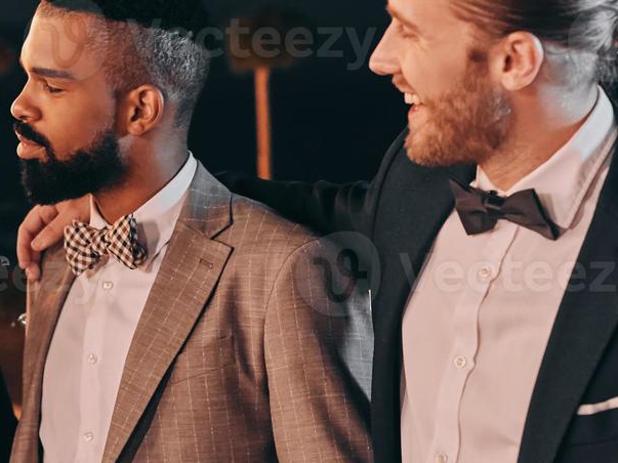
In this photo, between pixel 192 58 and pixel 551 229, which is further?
pixel 192 58

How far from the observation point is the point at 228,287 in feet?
5.96

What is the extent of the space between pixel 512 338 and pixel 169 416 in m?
0.50

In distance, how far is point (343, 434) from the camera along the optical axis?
5.65 ft

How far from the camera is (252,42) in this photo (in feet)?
15.5

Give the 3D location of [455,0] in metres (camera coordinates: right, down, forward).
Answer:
(0.17, -0.28, 1.60)

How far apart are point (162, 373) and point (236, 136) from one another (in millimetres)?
2746

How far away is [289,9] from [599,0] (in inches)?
126

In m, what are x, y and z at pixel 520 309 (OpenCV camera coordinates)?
(0.25, 0.10, 1.59)

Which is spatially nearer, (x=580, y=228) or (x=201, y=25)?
(x=580, y=228)

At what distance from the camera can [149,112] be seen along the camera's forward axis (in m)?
1.91

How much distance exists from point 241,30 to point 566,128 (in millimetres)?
3304

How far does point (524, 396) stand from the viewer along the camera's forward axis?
1.55 m

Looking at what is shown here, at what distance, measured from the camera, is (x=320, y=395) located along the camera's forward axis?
5.68 feet

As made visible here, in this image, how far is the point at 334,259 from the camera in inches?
72.6

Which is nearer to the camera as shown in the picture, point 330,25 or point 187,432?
point 187,432

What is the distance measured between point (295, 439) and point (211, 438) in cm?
13

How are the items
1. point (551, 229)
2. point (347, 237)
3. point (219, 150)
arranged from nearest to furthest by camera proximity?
point (551, 229) < point (347, 237) < point (219, 150)

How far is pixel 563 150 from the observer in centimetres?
161

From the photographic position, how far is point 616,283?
148cm

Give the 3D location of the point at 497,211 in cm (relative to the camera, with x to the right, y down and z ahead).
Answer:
(23, -2, 162)

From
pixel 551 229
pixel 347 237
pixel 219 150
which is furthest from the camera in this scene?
pixel 219 150

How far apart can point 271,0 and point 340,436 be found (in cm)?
327
